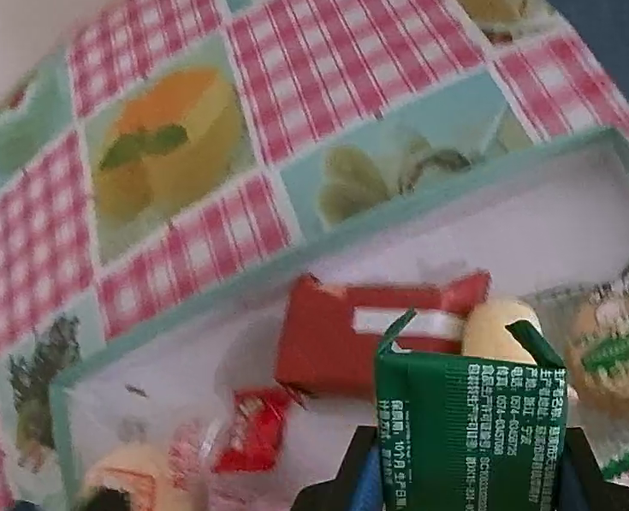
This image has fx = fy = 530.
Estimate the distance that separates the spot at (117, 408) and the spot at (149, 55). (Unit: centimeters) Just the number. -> 22.2
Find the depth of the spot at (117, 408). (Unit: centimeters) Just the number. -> 25.1
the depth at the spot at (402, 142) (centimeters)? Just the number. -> 24.0
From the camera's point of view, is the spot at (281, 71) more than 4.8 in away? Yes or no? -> yes
